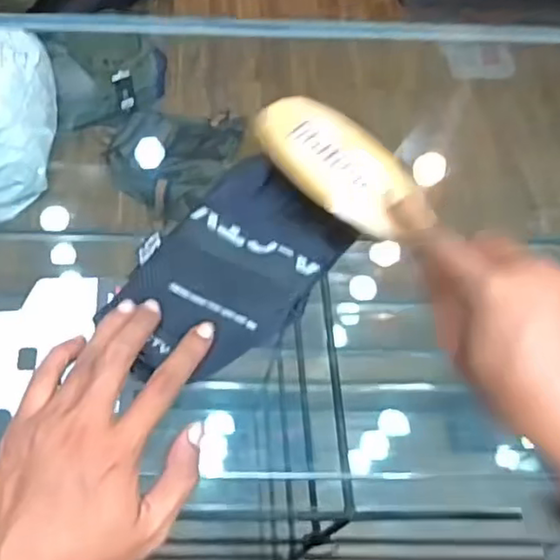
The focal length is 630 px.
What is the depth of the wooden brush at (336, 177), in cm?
42.5
